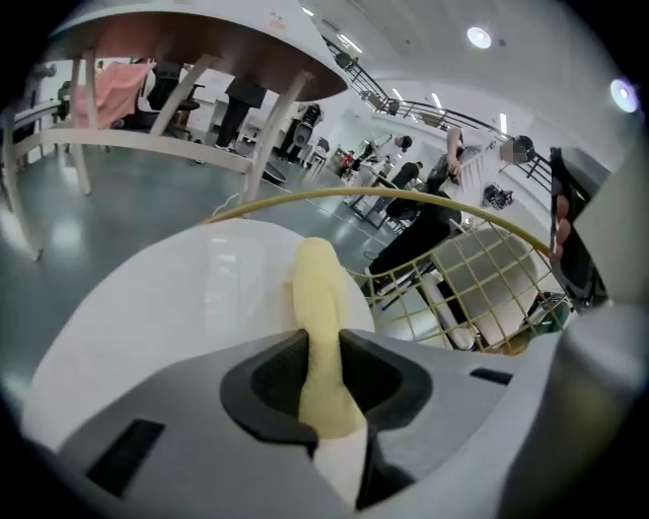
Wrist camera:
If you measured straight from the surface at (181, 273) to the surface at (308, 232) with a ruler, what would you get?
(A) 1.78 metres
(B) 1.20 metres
(B) 1.20 metres
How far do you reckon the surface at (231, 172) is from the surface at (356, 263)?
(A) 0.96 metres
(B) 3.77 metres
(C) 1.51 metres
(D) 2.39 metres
(C) 1.51 metres
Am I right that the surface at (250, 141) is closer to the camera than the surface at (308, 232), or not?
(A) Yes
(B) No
(B) No
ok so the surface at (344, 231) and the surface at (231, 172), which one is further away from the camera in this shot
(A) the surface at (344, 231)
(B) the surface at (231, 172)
(A) the surface at (344, 231)
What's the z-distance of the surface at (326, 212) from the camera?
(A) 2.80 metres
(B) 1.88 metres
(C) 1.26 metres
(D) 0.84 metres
(B) 1.88 metres
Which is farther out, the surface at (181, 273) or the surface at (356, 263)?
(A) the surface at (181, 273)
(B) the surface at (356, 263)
(B) the surface at (356, 263)
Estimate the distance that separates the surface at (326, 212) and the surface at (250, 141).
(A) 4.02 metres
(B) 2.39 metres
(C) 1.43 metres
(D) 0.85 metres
(B) 2.39 metres
